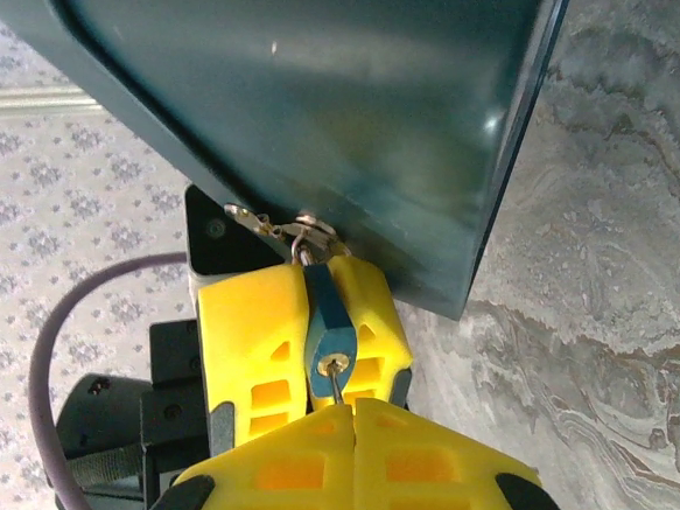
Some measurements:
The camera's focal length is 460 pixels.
Operator: Which sits further from the lens, the surface at (133, 85) or the surface at (583, 224)?
Robot: surface at (583, 224)
Operator: Of the surface at (35, 226) and the surface at (663, 264), which lies nearer to the camera?
Robot: surface at (663, 264)
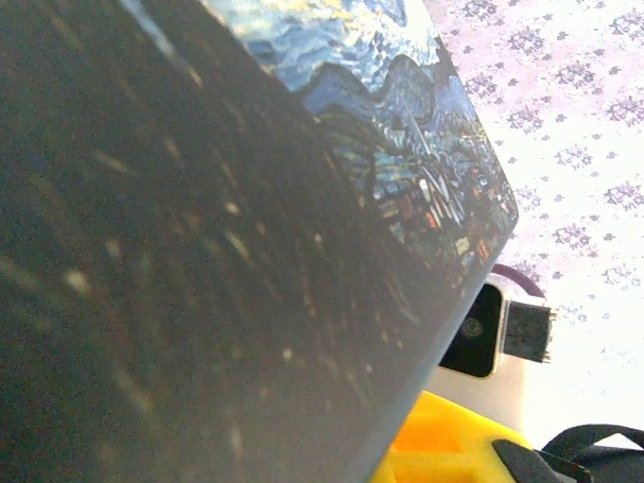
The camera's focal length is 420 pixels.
Operator: Which sits further from the lens, the surface at (621, 277) or the surface at (498, 394)?
Robot: surface at (621, 277)
Operator: Of the surface at (516, 107) and the surface at (423, 310), which lies nearer to the camera?
Robot: surface at (423, 310)
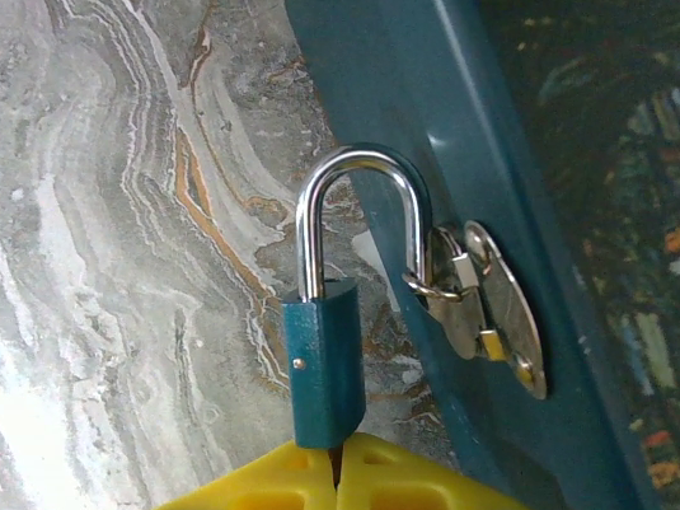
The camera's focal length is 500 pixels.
Operator: Of the surface at (129, 183) and the surface at (515, 155), which lies nearer to the camera?
Robot: surface at (515, 155)
